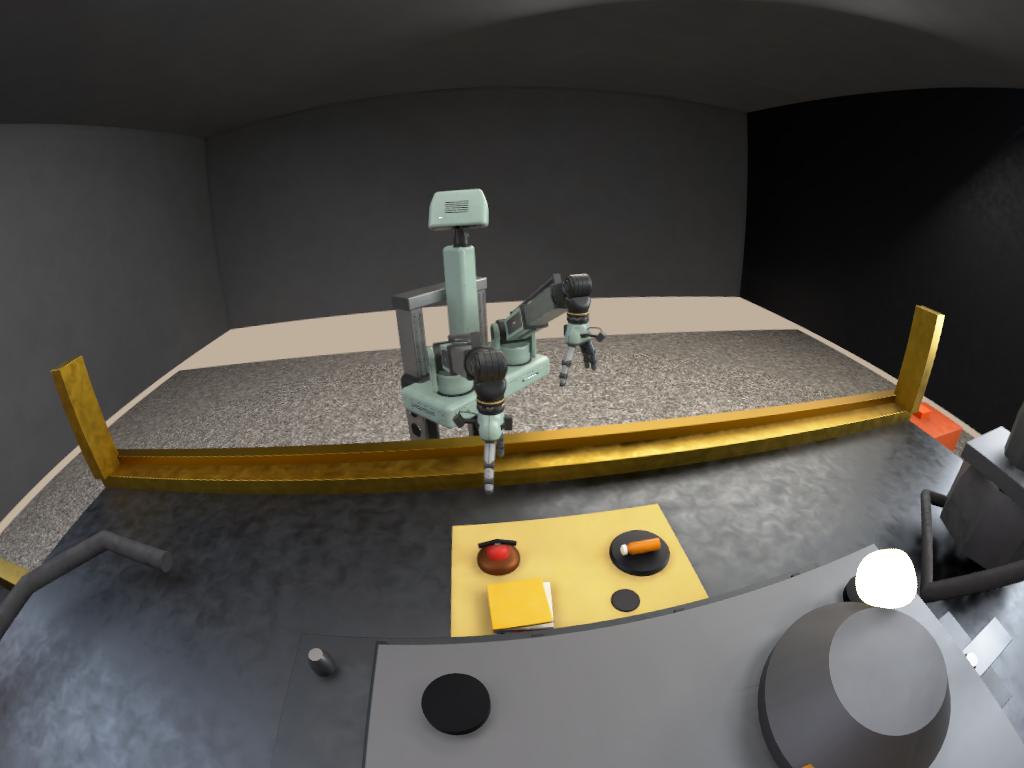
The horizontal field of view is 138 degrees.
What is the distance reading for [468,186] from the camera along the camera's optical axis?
19.636ft

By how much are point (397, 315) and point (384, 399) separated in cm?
226.7

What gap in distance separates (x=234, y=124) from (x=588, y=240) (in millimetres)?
6147

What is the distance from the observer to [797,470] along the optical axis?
4.075 ft

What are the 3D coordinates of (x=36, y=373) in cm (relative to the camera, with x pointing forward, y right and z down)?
(228.4, -470.5, -10.4)

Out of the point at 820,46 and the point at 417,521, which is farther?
the point at 820,46

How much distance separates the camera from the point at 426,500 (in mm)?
1239

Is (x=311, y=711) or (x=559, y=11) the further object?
(x=559, y=11)

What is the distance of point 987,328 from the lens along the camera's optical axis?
7.414 feet

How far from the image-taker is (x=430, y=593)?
0.92 m

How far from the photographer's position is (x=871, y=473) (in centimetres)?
115.5

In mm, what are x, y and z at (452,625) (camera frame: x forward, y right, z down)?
(828, -131, 533)

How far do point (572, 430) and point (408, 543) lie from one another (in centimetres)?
64.2

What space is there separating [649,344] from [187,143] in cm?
752.0

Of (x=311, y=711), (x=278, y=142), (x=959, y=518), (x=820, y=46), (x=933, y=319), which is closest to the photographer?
(x=311, y=711)

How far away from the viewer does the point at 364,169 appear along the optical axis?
5691 mm

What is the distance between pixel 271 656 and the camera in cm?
70.6

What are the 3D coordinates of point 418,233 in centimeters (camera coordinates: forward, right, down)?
(621.1, -145.1, -233.6)

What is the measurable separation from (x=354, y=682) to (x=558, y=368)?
372.3 centimetres

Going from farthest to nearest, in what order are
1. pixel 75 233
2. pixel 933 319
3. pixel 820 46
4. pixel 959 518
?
pixel 75 233 > pixel 820 46 > pixel 933 319 > pixel 959 518

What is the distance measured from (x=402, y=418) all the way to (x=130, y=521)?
2397 millimetres

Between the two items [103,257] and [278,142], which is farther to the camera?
[278,142]

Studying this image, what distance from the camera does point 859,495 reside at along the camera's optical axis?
3.504 ft
